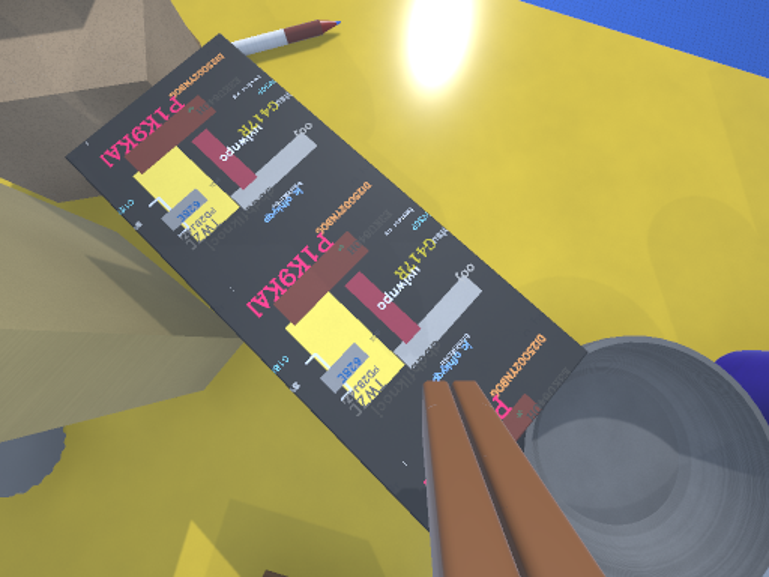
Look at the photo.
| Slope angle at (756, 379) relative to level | 90 degrees |
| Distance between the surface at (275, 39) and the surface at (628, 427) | 34.8 centimetres |
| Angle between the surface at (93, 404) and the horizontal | 90 degrees |
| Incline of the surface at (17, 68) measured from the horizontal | 0 degrees |
